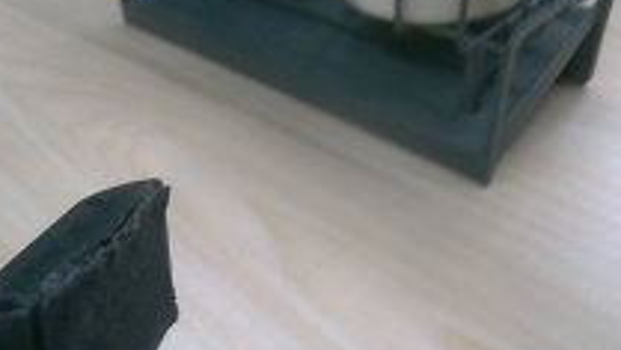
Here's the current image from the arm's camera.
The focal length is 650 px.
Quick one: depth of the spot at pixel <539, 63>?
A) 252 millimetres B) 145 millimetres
A

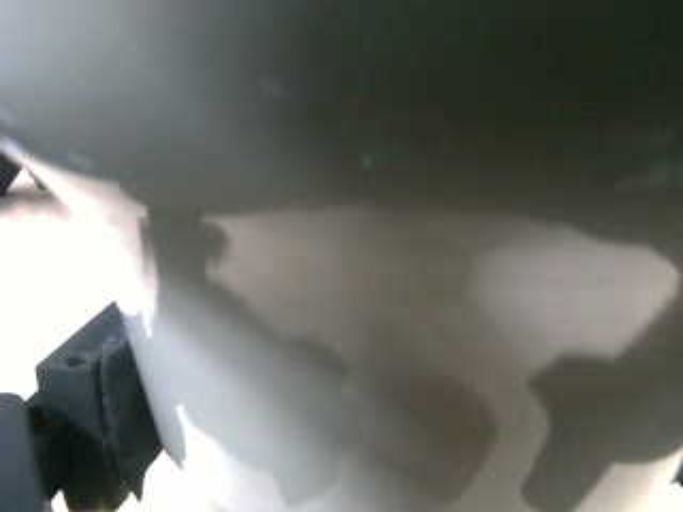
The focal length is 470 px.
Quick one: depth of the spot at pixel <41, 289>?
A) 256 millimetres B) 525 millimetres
A

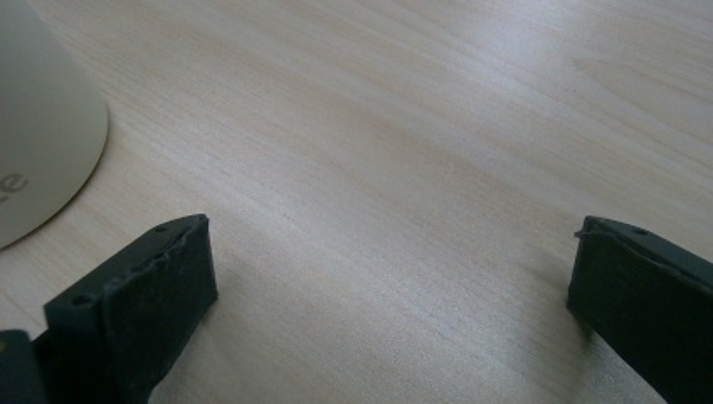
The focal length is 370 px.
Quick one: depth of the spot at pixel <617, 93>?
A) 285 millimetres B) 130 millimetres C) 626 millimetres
B

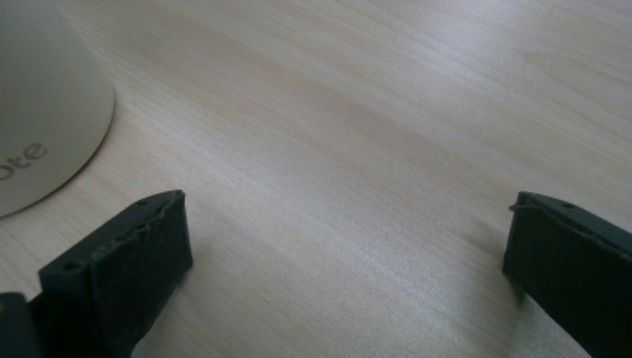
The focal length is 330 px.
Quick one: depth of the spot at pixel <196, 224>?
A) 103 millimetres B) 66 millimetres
A

